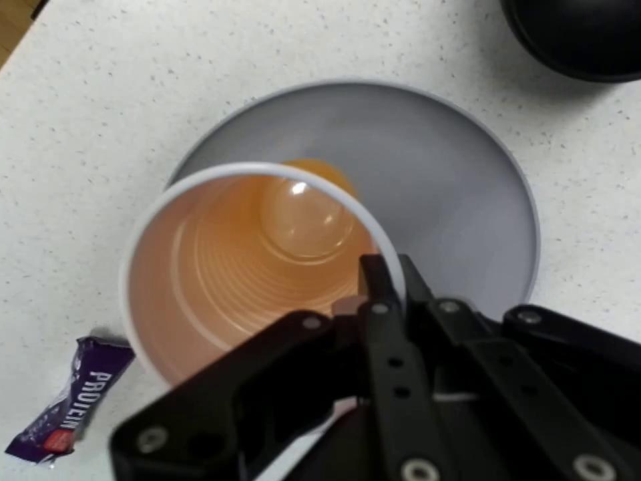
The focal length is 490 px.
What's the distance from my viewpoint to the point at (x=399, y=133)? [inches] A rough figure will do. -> About 12 in.
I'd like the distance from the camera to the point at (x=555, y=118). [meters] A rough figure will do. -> About 0.31 m.
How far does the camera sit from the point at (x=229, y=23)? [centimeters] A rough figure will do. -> About 28 cm.
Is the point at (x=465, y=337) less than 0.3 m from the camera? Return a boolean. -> True
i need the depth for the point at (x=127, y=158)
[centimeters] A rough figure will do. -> About 31 cm.
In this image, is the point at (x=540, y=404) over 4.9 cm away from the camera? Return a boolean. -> True
